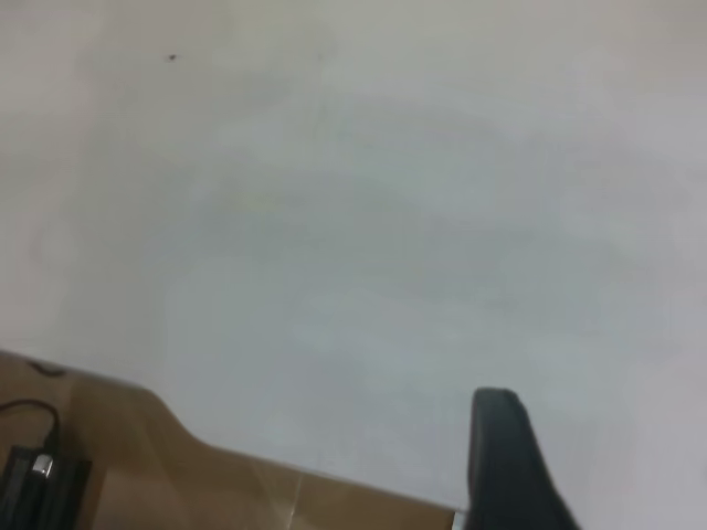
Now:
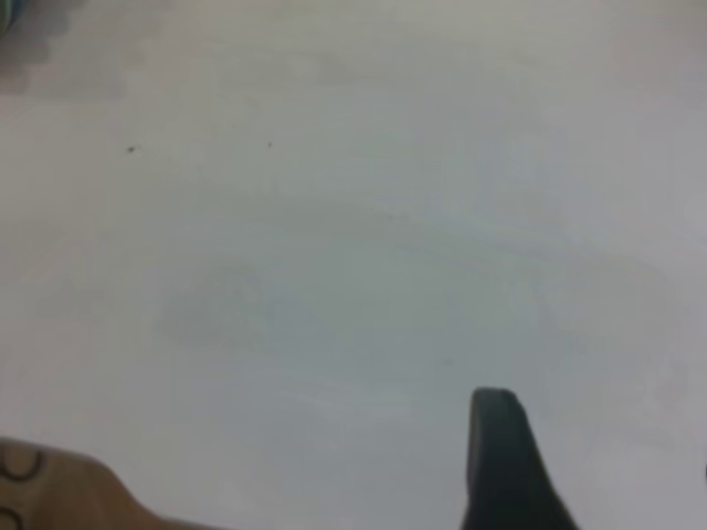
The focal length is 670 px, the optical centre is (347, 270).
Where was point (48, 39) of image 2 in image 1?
out of view
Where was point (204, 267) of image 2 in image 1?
[249, 191]
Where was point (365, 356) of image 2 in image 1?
[416, 291]
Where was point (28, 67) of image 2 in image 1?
out of view
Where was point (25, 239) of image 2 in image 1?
[62, 154]
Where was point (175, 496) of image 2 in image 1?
[223, 426]
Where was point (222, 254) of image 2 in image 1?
[267, 178]
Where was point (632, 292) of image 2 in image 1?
[703, 231]
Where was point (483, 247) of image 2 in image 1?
[545, 178]
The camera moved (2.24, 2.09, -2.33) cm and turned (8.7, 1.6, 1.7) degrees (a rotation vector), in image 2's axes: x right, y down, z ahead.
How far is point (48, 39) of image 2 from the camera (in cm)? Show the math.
Same point in image 1: out of view, so can't triangulate
Depth by eye ≈ 62.6 cm
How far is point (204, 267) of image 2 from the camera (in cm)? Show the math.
Same point in image 1: (249, 191)
Lens distortion: small
With the camera's turn undone = (249, 191) rotated by (-8.7, -1.6, -1.7) degrees = (230, 296)
Shift in y = 296 - 267 = 29 px
Pixels from centre = 296 - 270 = 26 px
Depth = (focal length * move down - pixels from centre * move ahead) / shift = (670 * 2.09 - 26 * (-2.33)) / 29 = (1400.3 - (-60.58)) / 29 = 1460.88 / 29 = 50.4 cm
